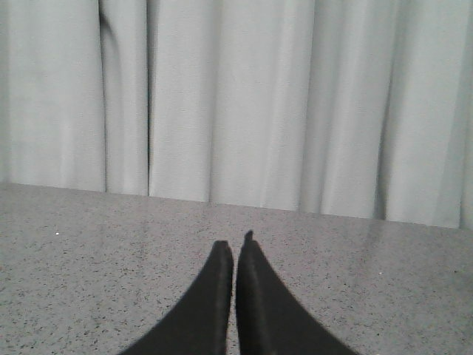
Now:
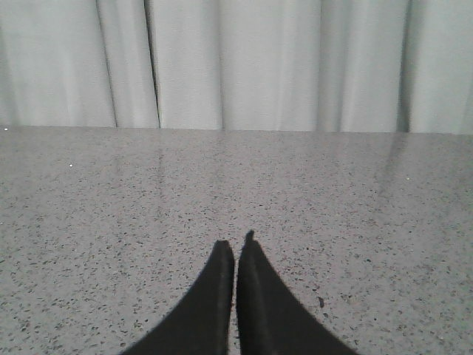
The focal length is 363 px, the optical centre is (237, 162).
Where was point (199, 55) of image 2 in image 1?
[193, 133]
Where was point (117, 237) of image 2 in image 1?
[95, 321]
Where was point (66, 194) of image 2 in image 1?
[49, 266]
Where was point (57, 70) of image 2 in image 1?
[56, 135]
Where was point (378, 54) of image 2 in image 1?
[357, 147]
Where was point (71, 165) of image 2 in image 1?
[57, 232]
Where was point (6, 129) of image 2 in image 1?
out of view
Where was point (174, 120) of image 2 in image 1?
[162, 191]
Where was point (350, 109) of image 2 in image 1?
[331, 194]
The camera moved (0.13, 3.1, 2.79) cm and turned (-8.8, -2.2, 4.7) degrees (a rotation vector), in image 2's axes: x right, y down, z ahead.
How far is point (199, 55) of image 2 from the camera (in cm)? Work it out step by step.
Same point in image 1: (193, 133)
Lens distortion: small
Without the rotation = (193, 133) rotated by (8.8, 2.2, -4.7) degrees = (202, 79)
Parallax in y = 79 - 55 = 24 px
Pixels from centre = 79 - 162 = -83 px
Depth = (focal length * move down - pixels from centre * move ahead) / parallax = (363 * 3.1 - (-83) * 2.79) / 24 = (1125.3 - (-231.57)) / 24 = 1356.87 / 24 = 56.5 cm
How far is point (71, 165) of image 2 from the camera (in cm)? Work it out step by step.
Same point in image 1: (57, 232)
Lens distortion: small
Without the rotation = (57, 232) rotated by (8.8, 2.2, -4.7) degrees = (81, 188)
Parallax in y = 188 - 165 = 23 px
Pixels from centre = 188 - 162 = 26 px
Depth = (focal length * move down - pixels from centre * move ahead) / parallax = (363 * 3.1 - 26 * 2.79) / 23 = (1125.3 - 72.54) / 23 = 1052.76 / 23 = 45.8 cm
